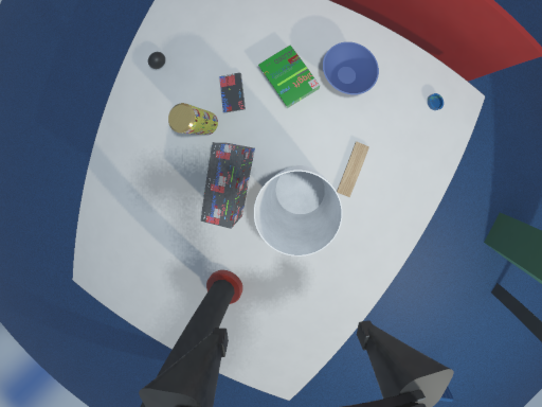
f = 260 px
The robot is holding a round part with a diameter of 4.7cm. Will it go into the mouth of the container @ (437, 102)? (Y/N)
N.
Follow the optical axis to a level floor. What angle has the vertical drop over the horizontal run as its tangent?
76 deg.
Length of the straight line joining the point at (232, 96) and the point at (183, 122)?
14.7cm.
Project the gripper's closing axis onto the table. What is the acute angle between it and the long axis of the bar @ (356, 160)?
69 deg.
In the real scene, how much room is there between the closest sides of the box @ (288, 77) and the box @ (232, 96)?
4.2cm.
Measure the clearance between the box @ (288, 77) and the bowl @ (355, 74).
2.2cm.
